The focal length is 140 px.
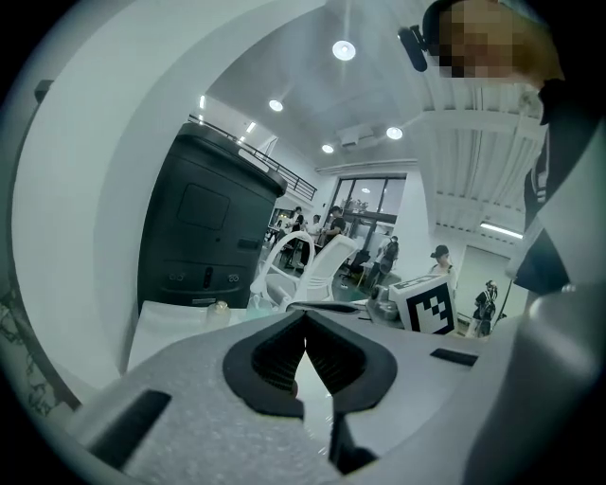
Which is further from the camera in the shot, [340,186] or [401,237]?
[340,186]

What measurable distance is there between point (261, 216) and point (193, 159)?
1.125ft

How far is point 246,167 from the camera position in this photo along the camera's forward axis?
1.470 ft

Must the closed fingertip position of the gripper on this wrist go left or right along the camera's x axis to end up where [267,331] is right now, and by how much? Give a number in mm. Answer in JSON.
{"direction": "left", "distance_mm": 29}

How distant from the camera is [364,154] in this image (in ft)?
15.78

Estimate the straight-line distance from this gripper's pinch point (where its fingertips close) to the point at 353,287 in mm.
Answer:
3977

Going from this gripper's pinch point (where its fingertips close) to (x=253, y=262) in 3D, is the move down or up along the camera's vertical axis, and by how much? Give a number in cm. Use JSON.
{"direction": "down", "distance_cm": 5.1}

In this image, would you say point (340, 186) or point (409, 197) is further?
point (340, 186)

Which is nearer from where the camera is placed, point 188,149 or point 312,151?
point 188,149

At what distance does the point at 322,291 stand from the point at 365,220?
5012 millimetres

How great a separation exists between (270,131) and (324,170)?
3034 mm

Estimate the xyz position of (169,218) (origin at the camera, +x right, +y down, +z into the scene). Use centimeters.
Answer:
(-40.0, -6.7, 33.6)

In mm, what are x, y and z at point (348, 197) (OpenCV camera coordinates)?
(2011, -1901, 6004)

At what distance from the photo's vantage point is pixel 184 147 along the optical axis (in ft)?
1.02

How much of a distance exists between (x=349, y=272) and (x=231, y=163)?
440.3 cm

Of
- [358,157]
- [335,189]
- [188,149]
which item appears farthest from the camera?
[335,189]

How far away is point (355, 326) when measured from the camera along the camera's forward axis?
0.08 m

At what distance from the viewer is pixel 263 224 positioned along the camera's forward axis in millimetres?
637

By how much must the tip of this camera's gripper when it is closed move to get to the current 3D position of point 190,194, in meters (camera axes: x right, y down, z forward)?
(-0.356, -0.196, 0.255)

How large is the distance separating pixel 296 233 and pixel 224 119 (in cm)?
622.2

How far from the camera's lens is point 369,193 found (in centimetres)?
537.2

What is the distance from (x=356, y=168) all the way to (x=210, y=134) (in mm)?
6468

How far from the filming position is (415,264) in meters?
3.52

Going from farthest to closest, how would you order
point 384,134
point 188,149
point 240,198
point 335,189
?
point 335,189 > point 384,134 > point 240,198 > point 188,149

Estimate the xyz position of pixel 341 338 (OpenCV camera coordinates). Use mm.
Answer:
(21, 54, 68)

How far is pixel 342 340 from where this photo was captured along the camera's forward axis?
6.7 cm

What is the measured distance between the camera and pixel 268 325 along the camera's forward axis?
0.270ft
